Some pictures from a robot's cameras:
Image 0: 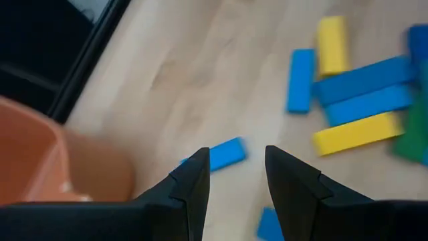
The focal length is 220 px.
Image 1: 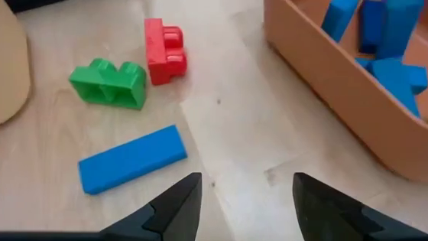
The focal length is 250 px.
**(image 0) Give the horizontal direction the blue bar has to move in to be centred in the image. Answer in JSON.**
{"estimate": "left"}

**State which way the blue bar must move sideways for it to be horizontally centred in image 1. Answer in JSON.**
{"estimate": "right"}

